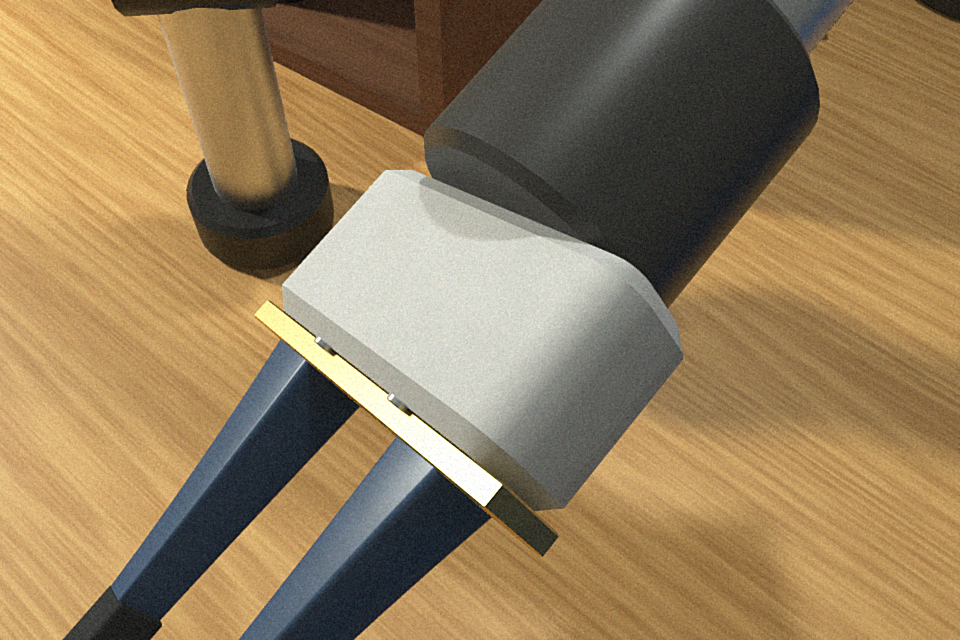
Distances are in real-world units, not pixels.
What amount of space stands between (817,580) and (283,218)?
1.068 feet

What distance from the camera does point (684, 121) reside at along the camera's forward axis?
200 mm

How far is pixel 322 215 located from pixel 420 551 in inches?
14.56

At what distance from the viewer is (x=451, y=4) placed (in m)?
0.522

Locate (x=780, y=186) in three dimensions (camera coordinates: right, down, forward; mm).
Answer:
(183, -81, 583)

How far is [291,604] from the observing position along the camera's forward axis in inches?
7.45

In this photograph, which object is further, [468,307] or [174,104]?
[174,104]

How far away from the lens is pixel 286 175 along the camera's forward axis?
0.520 m

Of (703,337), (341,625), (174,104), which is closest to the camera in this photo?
(341,625)

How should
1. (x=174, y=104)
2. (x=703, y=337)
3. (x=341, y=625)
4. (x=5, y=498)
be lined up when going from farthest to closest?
(x=174, y=104) → (x=703, y=337) → (x=5, y=498) → (x=341, y=625)

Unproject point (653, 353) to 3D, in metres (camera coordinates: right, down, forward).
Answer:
(0.035, 0.007, 0.192)

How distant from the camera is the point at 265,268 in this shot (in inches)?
21.26

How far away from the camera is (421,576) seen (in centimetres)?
19.8

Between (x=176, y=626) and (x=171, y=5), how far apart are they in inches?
10.73

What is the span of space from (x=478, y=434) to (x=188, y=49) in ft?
1.057

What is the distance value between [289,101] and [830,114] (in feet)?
1.150

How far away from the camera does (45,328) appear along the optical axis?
52.2cm

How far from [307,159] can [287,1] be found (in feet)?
0.548

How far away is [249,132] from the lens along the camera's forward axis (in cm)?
48.0

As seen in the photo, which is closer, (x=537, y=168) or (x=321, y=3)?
(x=537, y=168)

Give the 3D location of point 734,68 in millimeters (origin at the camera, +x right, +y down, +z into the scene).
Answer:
(54, -53, 203)

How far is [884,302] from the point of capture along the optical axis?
533 mm
